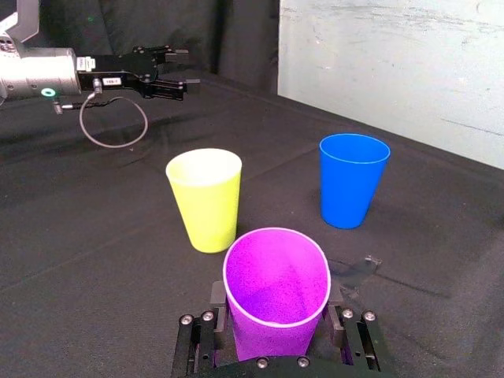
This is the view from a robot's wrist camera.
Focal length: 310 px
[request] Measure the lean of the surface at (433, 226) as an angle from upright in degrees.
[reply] 90°
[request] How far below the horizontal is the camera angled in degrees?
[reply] 34°
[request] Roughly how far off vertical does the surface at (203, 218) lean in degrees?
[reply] 9°
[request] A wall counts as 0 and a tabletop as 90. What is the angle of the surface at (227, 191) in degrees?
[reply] 7°
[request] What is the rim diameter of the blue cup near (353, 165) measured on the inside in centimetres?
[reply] 6 cm
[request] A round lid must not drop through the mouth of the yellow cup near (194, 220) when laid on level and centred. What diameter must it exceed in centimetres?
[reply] 6 cm
